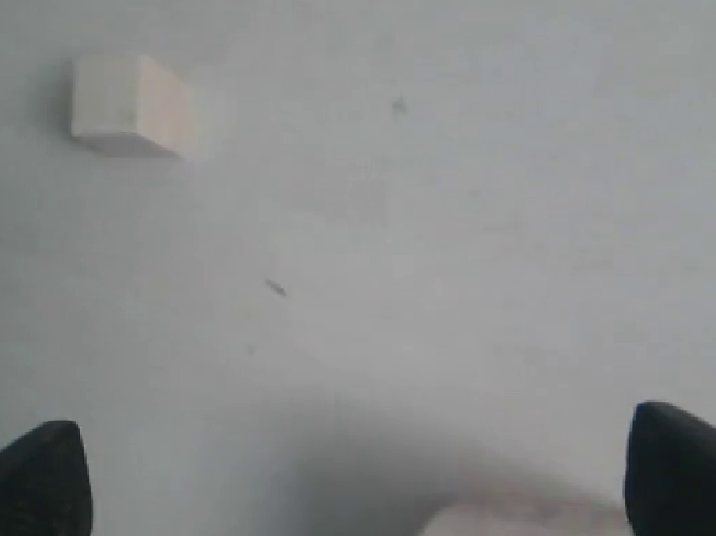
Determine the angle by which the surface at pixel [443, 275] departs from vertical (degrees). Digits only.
90
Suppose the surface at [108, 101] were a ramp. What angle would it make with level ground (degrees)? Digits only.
1
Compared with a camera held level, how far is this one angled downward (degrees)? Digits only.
70
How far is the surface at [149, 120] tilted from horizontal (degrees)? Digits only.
87
